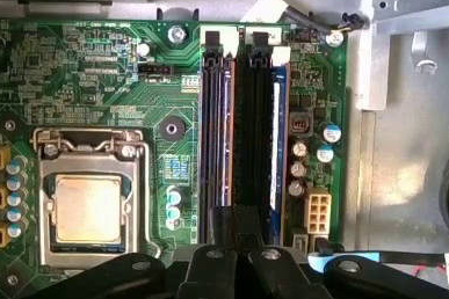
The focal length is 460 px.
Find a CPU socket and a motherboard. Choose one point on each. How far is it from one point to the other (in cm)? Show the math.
CPU socket: pixel (95, 177), depth ≈ 21.0 cm
Motherboard: pixel (7, 154), depth ≈ 21.0 cm
Offset across the image ≈ 4.2 cm
Depth offset = 21.0 − 21.0 = 0.0 cm
Straight-line distance = √(offset across the image² + depth offset²) = √(4.2² + 0.0²) = 4.2 cm
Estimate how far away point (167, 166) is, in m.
0.21
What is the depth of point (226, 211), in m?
0.16
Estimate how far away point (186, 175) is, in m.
0.21
